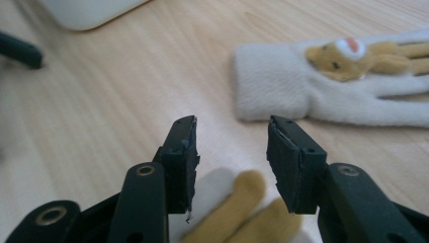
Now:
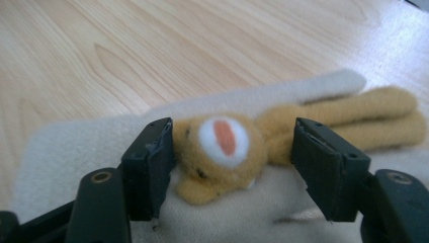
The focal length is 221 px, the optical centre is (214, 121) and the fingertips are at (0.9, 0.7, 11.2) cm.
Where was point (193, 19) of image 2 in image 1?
out of view
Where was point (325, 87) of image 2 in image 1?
[411, 37]
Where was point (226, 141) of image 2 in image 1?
[353, 45]
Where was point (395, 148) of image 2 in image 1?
out of view
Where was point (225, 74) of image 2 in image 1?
[333, 30]
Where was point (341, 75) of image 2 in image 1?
[422, 31]
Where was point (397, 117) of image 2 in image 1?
out of view
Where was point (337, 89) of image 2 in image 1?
[419, 38]
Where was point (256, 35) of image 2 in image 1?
[353, 9]
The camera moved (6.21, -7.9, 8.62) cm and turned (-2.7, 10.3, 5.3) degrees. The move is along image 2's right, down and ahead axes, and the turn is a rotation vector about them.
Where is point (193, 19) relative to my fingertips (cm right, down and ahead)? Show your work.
Same point in image 1: out of view, so can't triangulate
Depth ≈ 16.7 cm
Right of the camera = (x − centre x) × depth / focal length = (193 − 214) × 16.7 / 221 = -1.6 cm
Down from the camera = (y − centre y) × depth / focal length = (19 − 121) × 16.7 / 221 = -7.7 cm
From the fingertips = (right, down, depth) − fingertips = (-1.6, -7.7, 16.7) − (0.9, 0.7, 11.2) = (-2.5, -8.4, 5.5) cm
If I closed now, would that point be between the fingertips? no
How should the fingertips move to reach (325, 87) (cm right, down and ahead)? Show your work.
Same point in image 1: (411, 37)
Lens distortion: small
Corrected for the turn = (411, 37) rotated by (2.7, -10.3, -5.3) degrees = (344, 22)
Disparity in y = 22 − 87 = -65 px
Pixels from centre = 22 − 121 = -99 px
Depth = (focal length × move down − pixels from centre × move ahead) / disparity = (221 × (-7.9) − (-99) × 8.62) / (-65) = (-1745.9 − (-853.38)) / (-65) = -892.52 / (-65) = 13.7 cm
Right of the camera = (x − centre x) × depth / focal length = (325 − 214) × 13.7 / 221 = 6.9 cm
Down from the camera = (y − centre y) × depth / focal length = (87 − 121) × 13.7 / 221 = -2.1 cm
From the fingertips = (right, down, depth) − fingertips = (6.9, -2.1, 13.7) − (0.9, 0.7, 11.2) = (6.0, -2.8, 2.5) cm
If I closed now, would that point be between the fingertips? no
